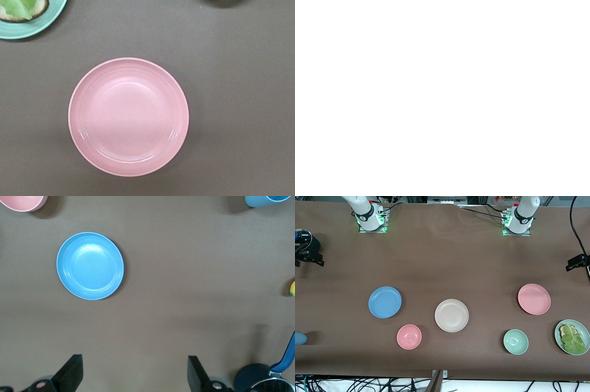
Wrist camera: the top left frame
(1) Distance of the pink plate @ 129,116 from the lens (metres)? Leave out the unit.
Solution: 0.550
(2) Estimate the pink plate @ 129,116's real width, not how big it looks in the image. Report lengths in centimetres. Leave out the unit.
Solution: 19.9
